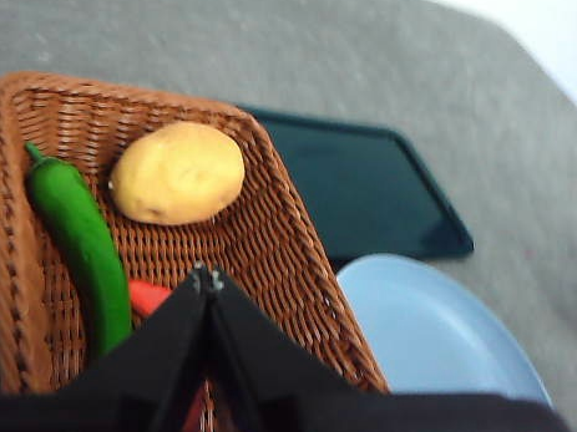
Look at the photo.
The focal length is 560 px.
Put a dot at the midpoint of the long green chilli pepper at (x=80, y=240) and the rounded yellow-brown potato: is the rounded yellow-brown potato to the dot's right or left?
right
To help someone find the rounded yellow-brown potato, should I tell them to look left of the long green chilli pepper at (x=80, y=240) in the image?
no
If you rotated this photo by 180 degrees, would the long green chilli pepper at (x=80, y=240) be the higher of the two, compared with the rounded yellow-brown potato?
yes
